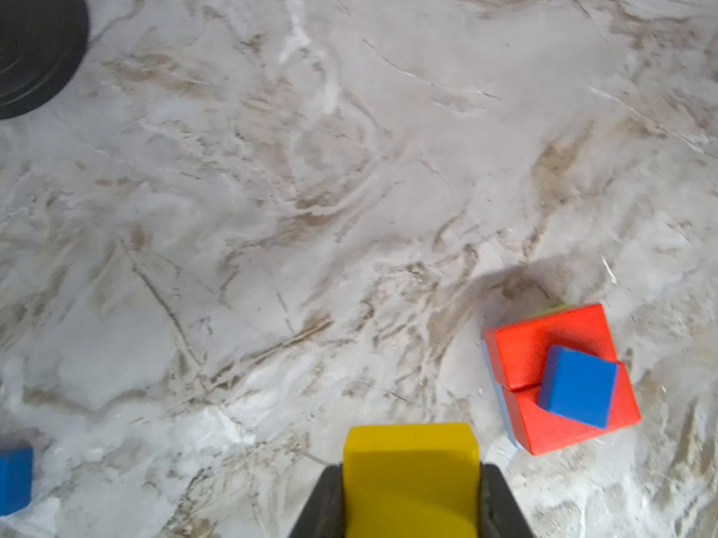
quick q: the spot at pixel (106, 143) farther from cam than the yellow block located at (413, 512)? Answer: yes
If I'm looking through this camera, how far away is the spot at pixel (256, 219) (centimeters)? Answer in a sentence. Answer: The distance between the lens and the spot at pixel (256, 219) is 26.8cm.
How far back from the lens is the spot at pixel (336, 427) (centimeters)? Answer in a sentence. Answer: From where the picture was taken, the spot at pixel (336, 427) is about 24.7cm away.
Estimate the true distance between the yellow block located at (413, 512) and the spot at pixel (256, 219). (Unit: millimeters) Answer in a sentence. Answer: Taking depth into account, the yellow block located at (413, 512) and the spot at pixel (256, 219) are 212mm apart.
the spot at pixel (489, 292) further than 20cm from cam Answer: yes
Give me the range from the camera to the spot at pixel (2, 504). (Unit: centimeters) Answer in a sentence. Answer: The distance from the camera to the spot at pixel (2, 504) is 24.9cm.
